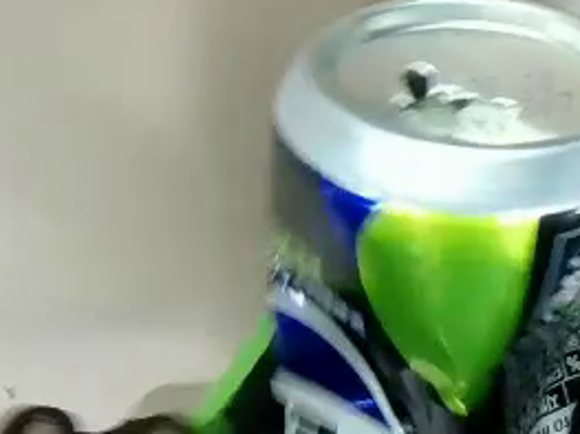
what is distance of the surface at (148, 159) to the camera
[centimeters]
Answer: 13.9
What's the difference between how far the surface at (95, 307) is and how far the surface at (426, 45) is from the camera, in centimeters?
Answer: 5.3
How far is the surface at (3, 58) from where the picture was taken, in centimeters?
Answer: 12.6
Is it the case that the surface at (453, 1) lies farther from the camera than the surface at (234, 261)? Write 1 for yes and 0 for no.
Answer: 0
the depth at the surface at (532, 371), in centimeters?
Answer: 10.8
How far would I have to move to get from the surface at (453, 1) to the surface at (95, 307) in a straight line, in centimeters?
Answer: 9.4
